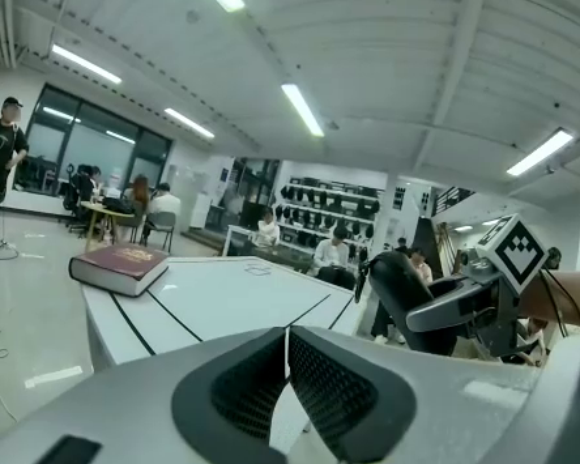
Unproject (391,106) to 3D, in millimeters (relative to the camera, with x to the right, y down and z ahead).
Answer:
(1381, -1697, 2235)

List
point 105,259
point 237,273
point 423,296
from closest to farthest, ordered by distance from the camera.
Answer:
point 423,296
point 105,259
point 237,273

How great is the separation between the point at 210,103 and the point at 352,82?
8.930ft

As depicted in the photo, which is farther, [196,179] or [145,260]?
[196,179]

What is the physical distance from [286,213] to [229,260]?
3.18 meters

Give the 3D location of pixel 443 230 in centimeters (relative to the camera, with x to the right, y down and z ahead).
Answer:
(492.8, -1.3, 544.0)

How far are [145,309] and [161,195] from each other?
10.875ft

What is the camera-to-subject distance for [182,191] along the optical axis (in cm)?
484.5

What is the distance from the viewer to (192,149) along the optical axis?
16.090ft

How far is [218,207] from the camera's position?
5.43 meters

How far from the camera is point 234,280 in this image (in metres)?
0.62

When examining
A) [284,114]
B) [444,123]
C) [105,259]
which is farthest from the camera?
[284,114]

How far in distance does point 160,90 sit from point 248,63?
2.20 metres

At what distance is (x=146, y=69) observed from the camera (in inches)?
83.00

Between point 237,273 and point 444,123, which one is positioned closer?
point 237,273

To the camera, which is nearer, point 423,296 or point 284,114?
point 423,296

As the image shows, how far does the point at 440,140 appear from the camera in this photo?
8.311 feet

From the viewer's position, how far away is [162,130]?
4237 mm

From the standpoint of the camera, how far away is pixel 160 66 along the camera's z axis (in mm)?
2167

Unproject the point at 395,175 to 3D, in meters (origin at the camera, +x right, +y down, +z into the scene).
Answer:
(2.161, -1.145, 3.693)

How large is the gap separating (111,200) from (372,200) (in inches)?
149.43

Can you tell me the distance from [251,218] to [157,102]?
3.43 metres

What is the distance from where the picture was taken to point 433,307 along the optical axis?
17.6 centimetres
